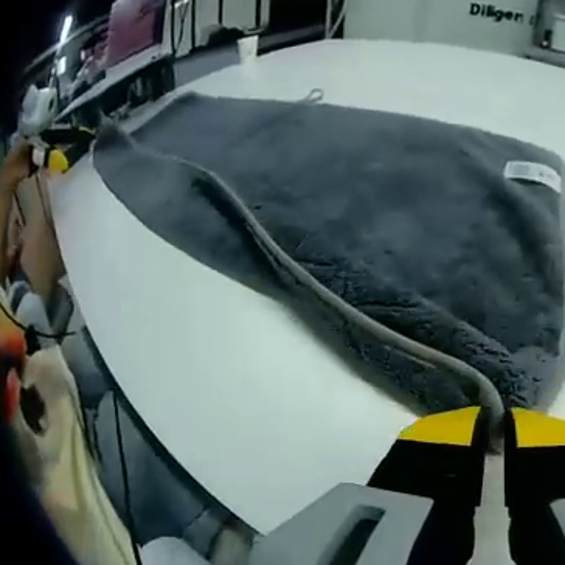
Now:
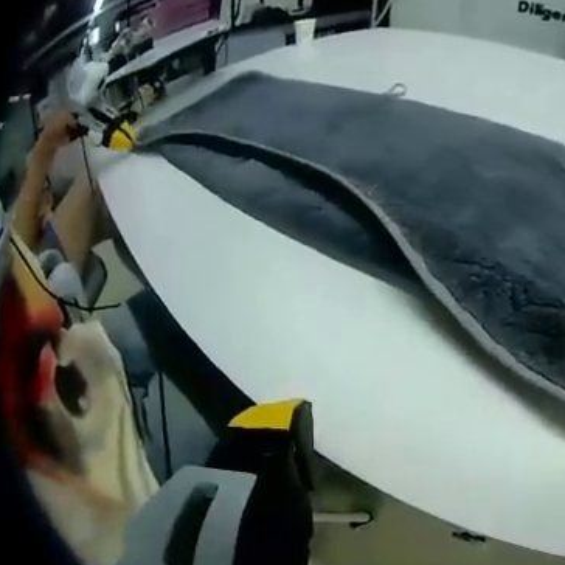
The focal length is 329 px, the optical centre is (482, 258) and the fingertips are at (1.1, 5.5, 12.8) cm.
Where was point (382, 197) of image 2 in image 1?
[257, 200]
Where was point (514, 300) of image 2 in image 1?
[345, 299]
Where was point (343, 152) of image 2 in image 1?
[241, 160]
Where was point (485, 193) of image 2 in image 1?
[368, 185]
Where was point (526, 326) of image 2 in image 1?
[356, 332]
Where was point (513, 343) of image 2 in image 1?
[350, 353]
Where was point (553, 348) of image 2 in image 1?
[389, 354]
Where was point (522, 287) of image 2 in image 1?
[354, 285]
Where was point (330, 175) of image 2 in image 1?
[217, 182]
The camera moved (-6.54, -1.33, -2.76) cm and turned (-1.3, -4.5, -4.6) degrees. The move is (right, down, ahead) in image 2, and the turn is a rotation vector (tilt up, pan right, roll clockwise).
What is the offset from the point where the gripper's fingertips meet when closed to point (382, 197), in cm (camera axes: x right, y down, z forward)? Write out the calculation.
Same point in image 1: (257, 200)
Lens distortion: too large to triangulate
Depth ≈ 23.2 cm
Right of the camera ≈ -7.3 cm
Down from the camera ≈ -4.5 cm
Offset = (right, down, depth) - fingertips = (-7.3, -4.5, 23.2) - (1.1, 5.5, 12.8) = (-8.4, -10.0, 10.4) cm
Between the fingers? no
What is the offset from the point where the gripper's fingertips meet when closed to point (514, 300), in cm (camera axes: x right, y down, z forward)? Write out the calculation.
Same point in image 1: (345, 299)
Lens distortion: small
Corrected for the turn = (345, 299) rotated by (1.3, 4.5, 4.6) degrees = (372, 281)
Shift in x = 372 - 514 = -142 px
Pixels from centre = 372 - 482 = -110 px
Depth = (focal length * move right - pixels from centre * move ahead) / shift = (329 * (-6.54) - (-110) * (-2.76)) / (-142) = (-2151.66 - 303.6) / (-142) = -2455.26 / (-142) = 17.3 cm
Right of the camera = (x - centre x) * depth / focal length = (514 - 482) * 17.3 / 329 = 1.7 cm
Down from the camera = (y - centre y) * depth / focal length = (300 - 258) * 17.3 / 329 = 2.2 cm
Offset = (right, down, depth) - fingertips = (1.7, 2.2, 17.3) - (1.1, 5.5, 12.8) = (0.6, -3.3, 4.5) cm
Between the fingers? no
